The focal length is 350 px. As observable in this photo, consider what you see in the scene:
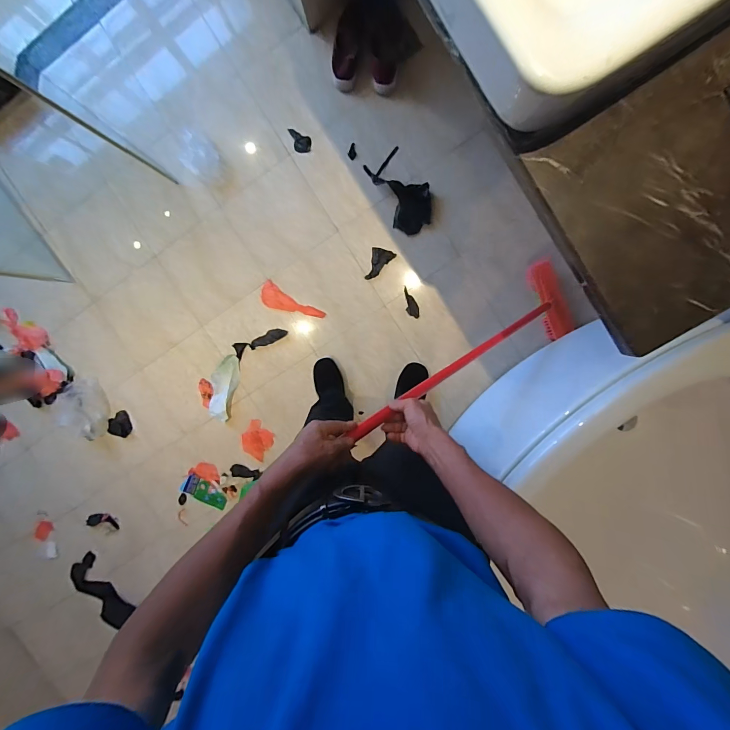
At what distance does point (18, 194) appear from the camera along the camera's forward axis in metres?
1.143

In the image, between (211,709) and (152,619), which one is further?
(152,619)

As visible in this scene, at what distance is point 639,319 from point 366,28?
1.031m

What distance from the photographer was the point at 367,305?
116.9 centimetres

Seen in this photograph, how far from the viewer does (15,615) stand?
3.759 ft

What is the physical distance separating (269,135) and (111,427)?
1154mm

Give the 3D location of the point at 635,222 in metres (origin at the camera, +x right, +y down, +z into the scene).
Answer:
(0.334, -0.176, 0.429)

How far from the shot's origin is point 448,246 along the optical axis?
3.683 ft

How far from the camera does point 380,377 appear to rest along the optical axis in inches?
47.31

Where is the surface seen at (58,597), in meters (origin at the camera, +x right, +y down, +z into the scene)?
(-1.080, 0.818, 1.225)

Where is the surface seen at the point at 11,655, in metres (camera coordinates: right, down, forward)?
(-1.131, 0.930, 1.112)

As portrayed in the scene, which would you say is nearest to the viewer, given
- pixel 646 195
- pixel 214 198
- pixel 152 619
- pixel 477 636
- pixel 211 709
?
pixel 211 709

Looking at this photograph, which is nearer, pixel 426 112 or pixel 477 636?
pixel 477 636

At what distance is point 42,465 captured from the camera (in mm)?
1272

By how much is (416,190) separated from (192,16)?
89.6 cm

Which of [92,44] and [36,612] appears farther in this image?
[36,612]

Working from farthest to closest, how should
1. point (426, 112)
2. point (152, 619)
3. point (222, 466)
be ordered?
point (222, 466)
point (426, 112)
point (152, 619)

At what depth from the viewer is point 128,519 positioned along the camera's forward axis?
1306 millimetres

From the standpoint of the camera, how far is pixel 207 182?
1109mm

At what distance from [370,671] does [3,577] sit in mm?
1638

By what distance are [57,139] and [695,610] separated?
2515 millimetres

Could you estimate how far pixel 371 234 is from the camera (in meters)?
1.130

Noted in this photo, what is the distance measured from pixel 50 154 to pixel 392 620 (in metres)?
1.717
